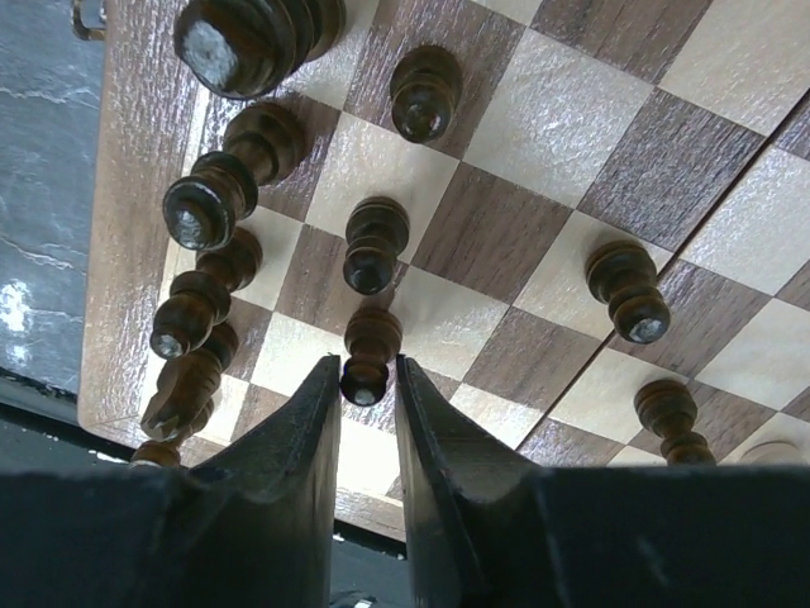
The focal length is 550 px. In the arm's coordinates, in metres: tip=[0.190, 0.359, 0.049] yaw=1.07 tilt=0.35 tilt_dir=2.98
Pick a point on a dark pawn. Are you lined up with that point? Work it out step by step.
Dark pawn: at (620, 269)
Going straight down, the gripper lands at: (367, 369)
Gap right in the image ≈ 0.061 m
Gap up in the image ≈ 0.033 m
Image right, in the arm's axes = (cos(yaw), sin(yaw)) = (cos(1.07), sin(1.07)) = (0.480, 0.877)
Image up, in the arm's axes = (-sin(yaw), cos(yaw)) = (-0.877, 0.480)
Move = gap right × image right + gap up × image up = 0.061 × (0.480, 0.877) + 0.033 × (-0.877, 0.480) = (0.000, 0.069) m
Target = tip + move = (0.190, 0.359) + (0.000, 0.069) = (0.190, 0.428) m
Length of the move = √(0.000² + 0.069²) = 0.069 m
Lined up (within 0.02 m)? 0.069 ≥ 0.02, so no
